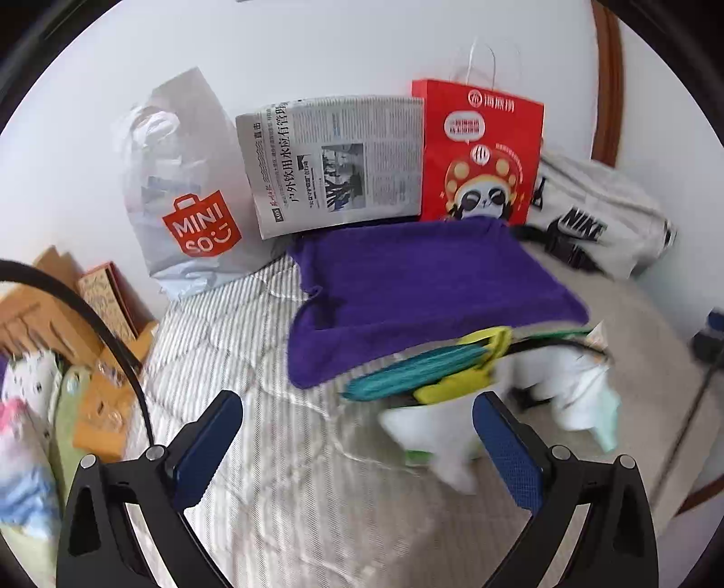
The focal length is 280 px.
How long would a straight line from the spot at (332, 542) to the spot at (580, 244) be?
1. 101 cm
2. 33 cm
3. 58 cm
3
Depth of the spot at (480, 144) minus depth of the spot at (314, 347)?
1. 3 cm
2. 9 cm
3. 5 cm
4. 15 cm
2
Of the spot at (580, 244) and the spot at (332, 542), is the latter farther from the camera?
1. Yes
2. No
2
